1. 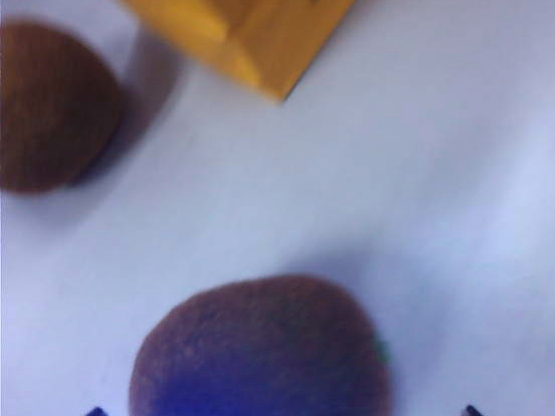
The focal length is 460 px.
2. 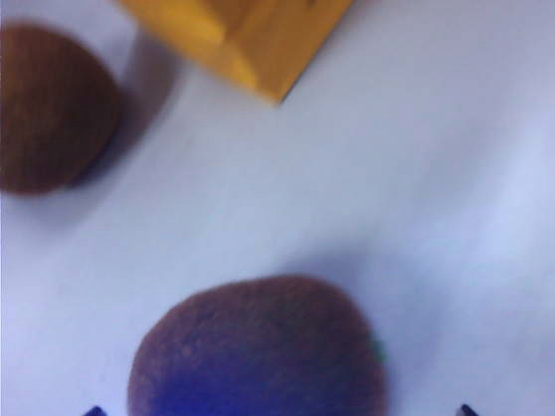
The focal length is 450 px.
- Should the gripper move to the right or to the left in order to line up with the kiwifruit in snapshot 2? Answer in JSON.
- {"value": "left"}
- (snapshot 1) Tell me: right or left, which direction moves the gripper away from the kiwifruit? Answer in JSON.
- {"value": "right"}
